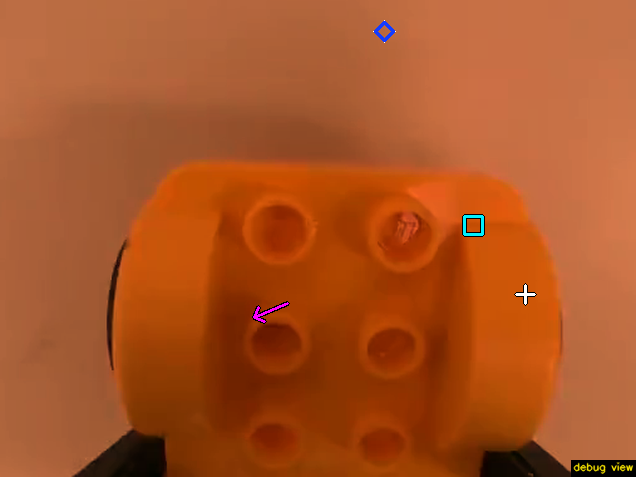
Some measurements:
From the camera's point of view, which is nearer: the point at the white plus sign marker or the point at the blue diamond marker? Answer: point at the white plus sign marker
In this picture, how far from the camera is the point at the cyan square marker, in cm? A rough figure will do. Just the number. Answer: 7
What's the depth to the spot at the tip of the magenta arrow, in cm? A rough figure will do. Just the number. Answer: 6
